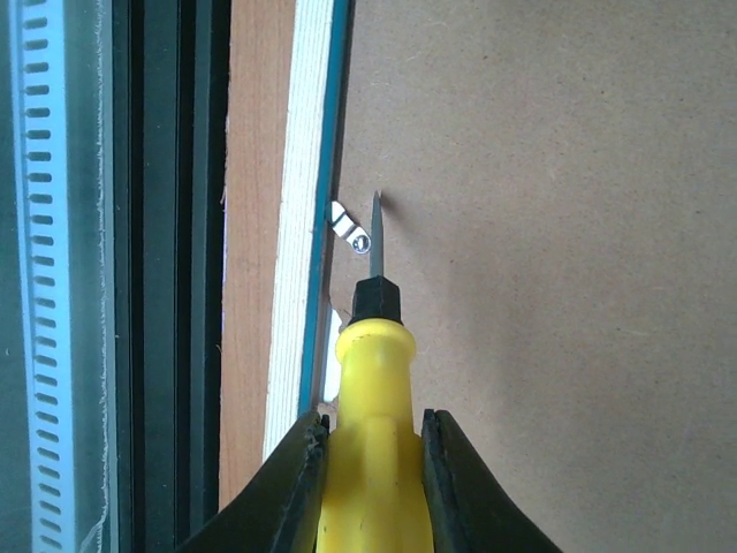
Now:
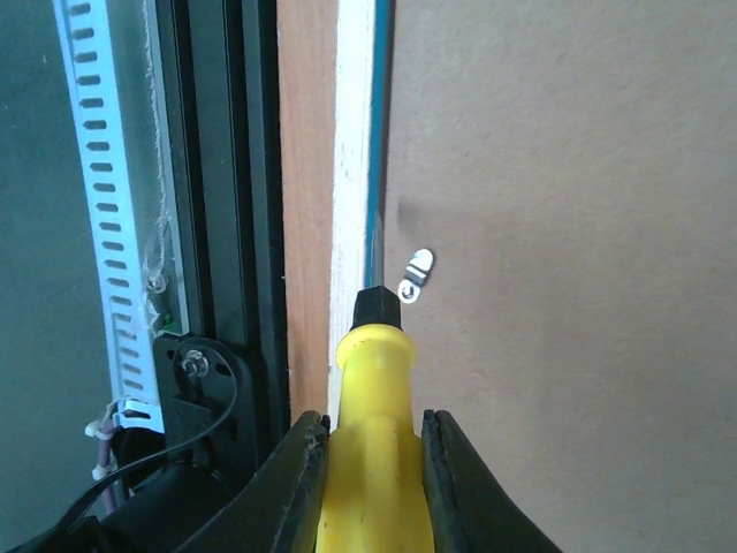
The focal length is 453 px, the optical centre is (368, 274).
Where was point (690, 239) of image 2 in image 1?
out of view
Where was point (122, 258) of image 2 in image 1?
[58, 539]
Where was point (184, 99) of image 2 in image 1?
[133, 424]
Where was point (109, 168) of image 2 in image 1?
[56, 458]
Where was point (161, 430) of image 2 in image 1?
out of view
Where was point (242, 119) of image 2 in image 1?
[185, 453]
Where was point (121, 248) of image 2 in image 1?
[58, 530]
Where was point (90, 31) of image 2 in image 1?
[53, 343]
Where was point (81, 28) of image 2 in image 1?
[45, 337]
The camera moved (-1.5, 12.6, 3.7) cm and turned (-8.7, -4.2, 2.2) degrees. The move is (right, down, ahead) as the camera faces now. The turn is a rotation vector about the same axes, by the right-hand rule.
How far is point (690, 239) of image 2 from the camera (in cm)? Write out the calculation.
Same point in image 1: out of view, so can't triangulate
Depth by eye ≈ 14.1 cm
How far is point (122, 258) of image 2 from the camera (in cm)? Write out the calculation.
Same point in image 1: (58, 539)
Lens distortion: small
Without the rotation = (58, 539) rotated by (8.7, 4.2, -2.2) degrees = (132, 454)
Disparity in y = 454 - 258 = 196 px
Pixels from centre = 454 - 274 = 180 px
Depth = (focal length * move down - pixels from centre * move ahead) / disparity = (453 * 12.6 - 180 * 3.7) / 196 = (5707.8 - 666) / 196 = 5041.8 / 196 = 25.7 cm
